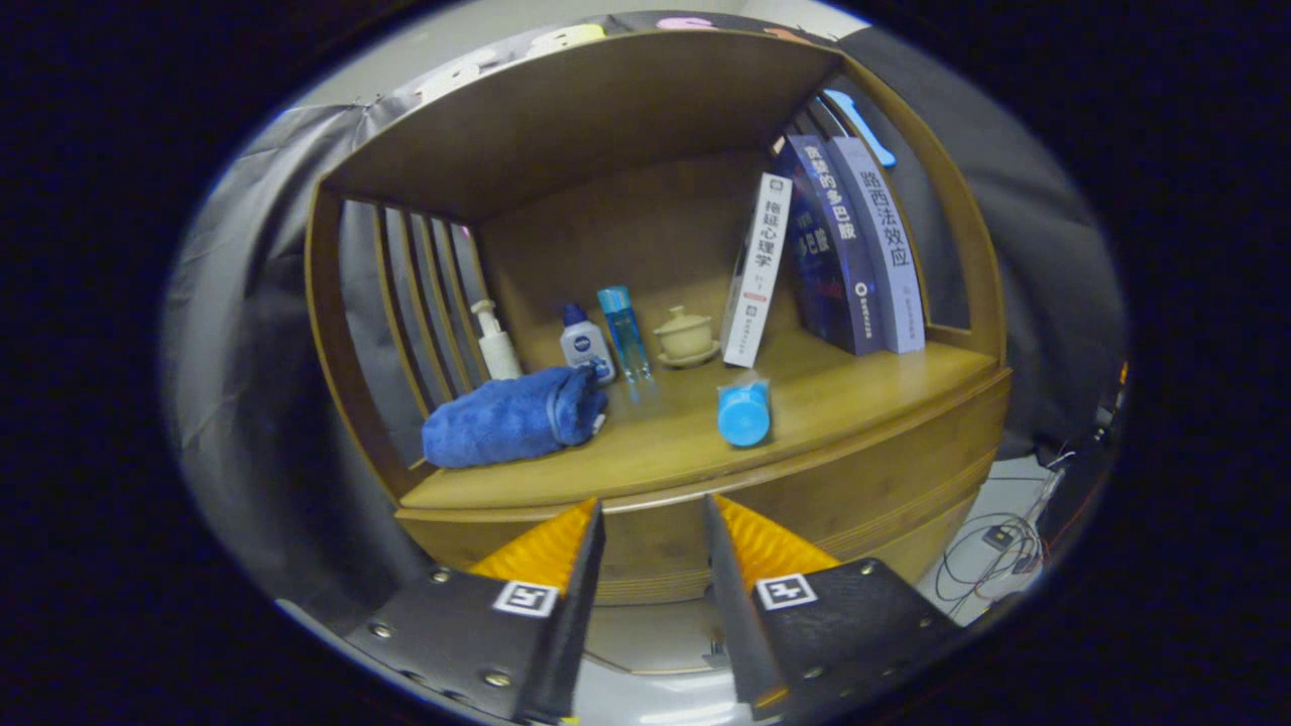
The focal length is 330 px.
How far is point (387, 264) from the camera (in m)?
0.26
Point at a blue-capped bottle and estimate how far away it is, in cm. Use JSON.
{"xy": [744, 411], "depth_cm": 18.6}
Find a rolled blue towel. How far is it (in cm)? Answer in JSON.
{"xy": [509, 416], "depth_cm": 24.6}
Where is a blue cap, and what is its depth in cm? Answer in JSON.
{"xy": [575, 314], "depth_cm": 43.9}
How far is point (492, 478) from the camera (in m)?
0.23
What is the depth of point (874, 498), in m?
0.17
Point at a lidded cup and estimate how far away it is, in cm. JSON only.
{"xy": [686, 335], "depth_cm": 40.7}
